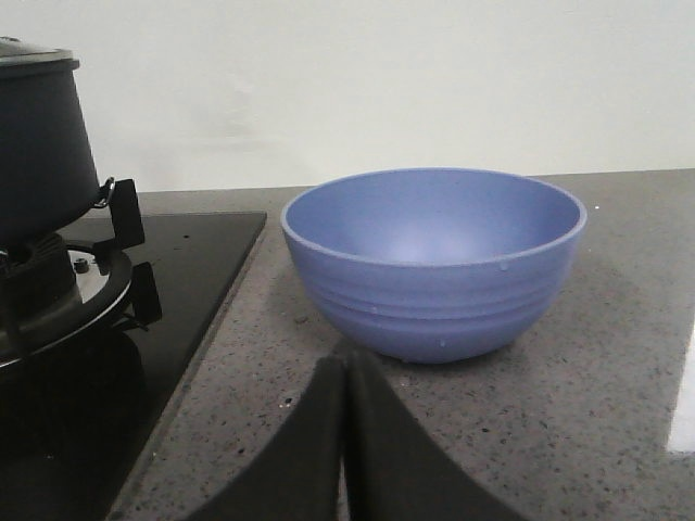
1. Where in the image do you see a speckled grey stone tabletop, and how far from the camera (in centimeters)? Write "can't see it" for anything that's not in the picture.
(608, 359), 26.5 cm
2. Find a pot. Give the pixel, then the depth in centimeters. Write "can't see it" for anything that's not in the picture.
(38, 142), 27.0 cm
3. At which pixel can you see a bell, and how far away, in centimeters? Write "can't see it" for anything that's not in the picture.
can't see it
